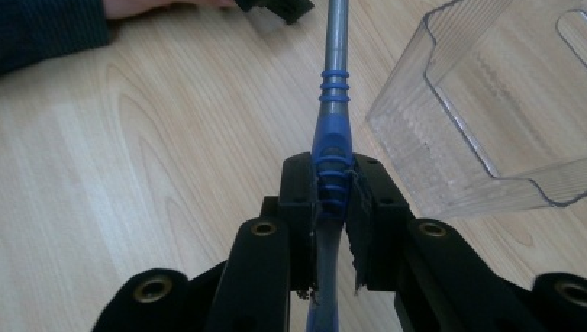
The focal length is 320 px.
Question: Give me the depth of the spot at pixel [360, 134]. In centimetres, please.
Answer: About 25.0 centimetres.

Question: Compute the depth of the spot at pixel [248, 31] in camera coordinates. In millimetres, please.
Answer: About 268 millimetres.

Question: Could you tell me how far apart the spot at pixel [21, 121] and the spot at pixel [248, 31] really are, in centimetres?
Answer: About 18.1 centimetres.

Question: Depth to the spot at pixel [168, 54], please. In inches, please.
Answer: About 9.9 inches.

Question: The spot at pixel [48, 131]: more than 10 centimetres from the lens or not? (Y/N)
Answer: Y.

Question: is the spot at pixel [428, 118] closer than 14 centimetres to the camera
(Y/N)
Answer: N.

